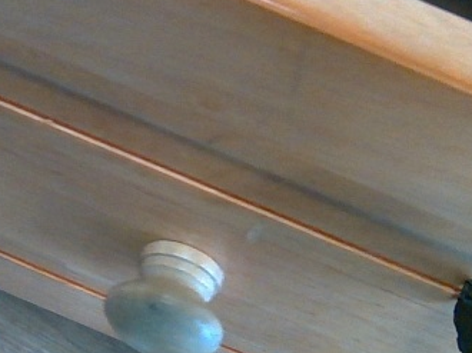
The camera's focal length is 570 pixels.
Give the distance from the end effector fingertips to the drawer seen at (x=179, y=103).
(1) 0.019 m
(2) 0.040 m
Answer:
2
